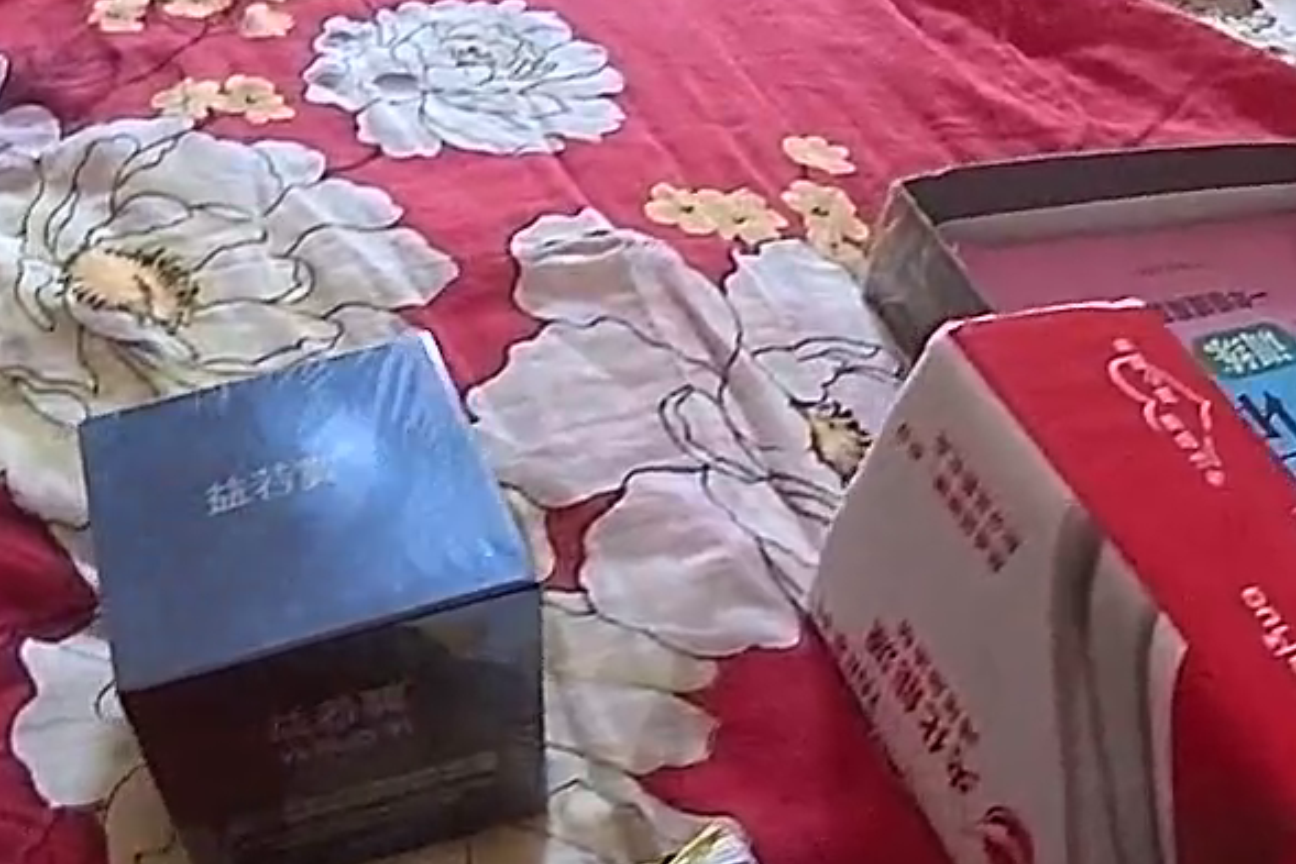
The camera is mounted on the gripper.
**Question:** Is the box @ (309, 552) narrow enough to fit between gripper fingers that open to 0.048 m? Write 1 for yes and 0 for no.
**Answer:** 0

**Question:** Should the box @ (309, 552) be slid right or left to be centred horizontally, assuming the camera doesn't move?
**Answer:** right

